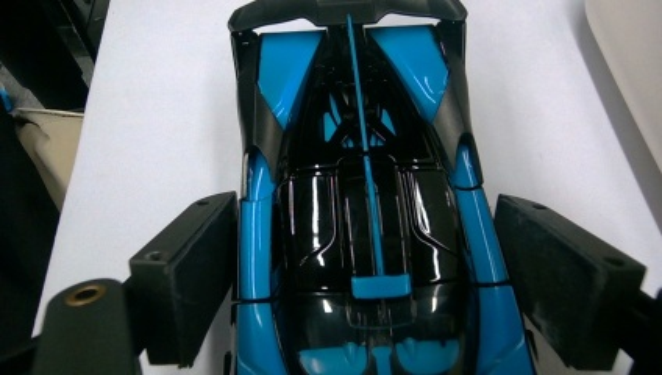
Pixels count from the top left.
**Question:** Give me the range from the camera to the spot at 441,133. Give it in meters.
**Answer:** 0.078 m

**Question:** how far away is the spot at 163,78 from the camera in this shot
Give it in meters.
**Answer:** 0.131 m

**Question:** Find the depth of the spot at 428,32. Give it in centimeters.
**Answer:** 8.8 cm

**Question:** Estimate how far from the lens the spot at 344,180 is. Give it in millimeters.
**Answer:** 74 mm

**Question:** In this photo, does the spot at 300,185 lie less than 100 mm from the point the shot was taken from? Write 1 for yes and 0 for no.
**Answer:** 1

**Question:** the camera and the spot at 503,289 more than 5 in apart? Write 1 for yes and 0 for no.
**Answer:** 0

